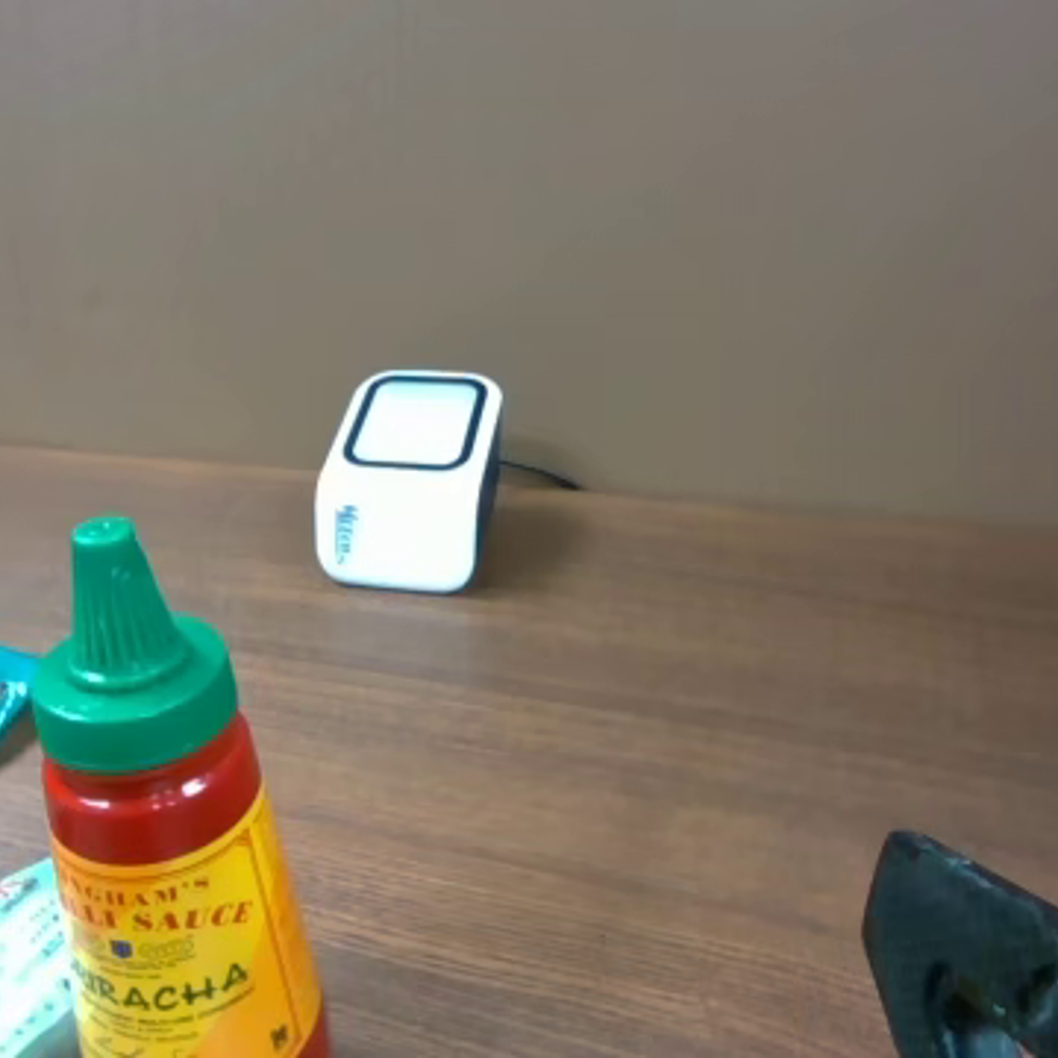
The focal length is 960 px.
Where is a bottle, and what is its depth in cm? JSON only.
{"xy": [198, 983], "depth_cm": 20.0}
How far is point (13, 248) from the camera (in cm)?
69.3
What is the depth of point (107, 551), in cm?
17.8
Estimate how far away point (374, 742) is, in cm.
41.1
